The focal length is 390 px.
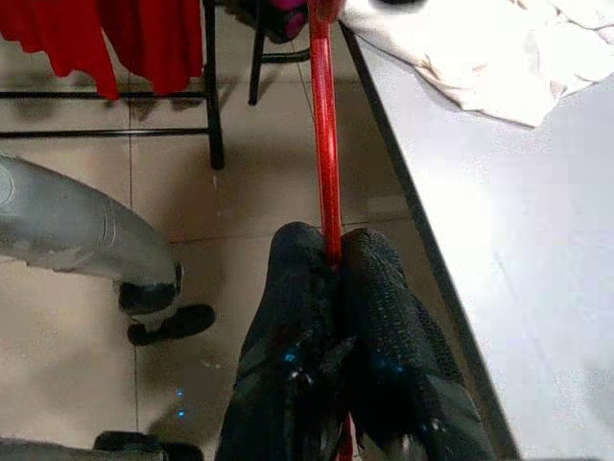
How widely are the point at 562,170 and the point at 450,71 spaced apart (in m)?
0.124

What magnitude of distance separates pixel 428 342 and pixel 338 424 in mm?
19

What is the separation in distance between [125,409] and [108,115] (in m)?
0.787

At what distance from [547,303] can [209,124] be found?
3.227 ft

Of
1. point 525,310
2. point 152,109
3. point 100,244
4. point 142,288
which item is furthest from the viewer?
point 152,109

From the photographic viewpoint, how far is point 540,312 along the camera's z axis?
0.250 metres

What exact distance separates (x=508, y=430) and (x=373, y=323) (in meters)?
0.204

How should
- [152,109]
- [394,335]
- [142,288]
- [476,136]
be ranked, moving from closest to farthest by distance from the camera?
[394,335] → [476,136] → [142,288] → [152,109]

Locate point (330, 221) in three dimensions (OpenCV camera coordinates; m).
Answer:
(0.005, -0.001, 0.085)

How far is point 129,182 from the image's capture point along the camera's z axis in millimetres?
997

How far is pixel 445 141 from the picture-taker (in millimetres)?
306

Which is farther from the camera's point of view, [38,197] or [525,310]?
[38,197]

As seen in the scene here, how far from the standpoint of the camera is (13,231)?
349 millimetres

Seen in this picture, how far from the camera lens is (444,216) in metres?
0.271

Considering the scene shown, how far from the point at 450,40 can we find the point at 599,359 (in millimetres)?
271

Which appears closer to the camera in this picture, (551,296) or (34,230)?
(551,296)

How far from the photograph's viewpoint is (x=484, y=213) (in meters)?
0.280

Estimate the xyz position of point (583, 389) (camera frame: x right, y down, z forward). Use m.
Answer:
(0.165, 0.098, 0.232)

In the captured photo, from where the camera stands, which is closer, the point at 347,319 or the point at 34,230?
the point at 347,319

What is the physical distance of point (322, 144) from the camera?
8.2cm

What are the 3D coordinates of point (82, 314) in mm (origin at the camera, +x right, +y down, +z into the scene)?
(-494, 196, 844)

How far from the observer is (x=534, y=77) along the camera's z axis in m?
0.351

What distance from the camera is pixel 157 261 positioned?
546 millimetres
